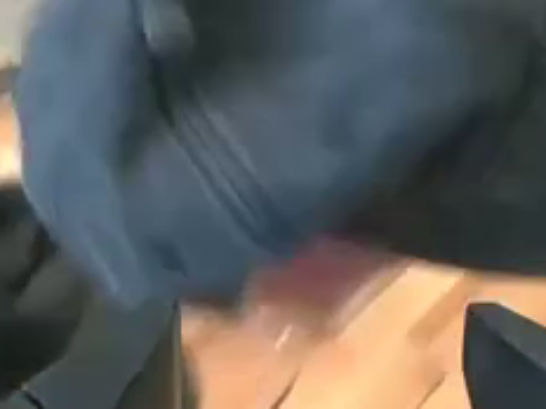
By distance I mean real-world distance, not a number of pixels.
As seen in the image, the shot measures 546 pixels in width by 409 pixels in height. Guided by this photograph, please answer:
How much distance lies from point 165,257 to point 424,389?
1.217ft

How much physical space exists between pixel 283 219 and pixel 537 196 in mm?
97

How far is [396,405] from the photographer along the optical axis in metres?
0.511

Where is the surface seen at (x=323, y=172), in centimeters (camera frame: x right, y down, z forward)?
(1.3, -0.8, 19.8)

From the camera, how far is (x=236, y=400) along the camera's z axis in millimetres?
465

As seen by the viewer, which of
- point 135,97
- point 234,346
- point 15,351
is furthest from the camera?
point 234,346

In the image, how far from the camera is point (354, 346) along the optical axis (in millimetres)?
532

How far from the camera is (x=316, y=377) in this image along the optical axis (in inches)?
19.73

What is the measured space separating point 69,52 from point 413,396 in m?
0.395

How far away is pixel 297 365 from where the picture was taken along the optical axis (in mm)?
501

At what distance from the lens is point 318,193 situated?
19.8 centimetres

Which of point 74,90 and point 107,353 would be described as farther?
point 74,90

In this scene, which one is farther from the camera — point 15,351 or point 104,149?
point 15,351

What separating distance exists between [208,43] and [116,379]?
0.453ft

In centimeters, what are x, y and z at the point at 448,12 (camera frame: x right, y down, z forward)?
(4.6, -5.1, 20.1)

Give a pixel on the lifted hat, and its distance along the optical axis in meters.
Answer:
(375, 76), 0.199 meters

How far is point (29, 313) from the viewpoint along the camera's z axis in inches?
13.55

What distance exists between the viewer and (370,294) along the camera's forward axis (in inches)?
22.54
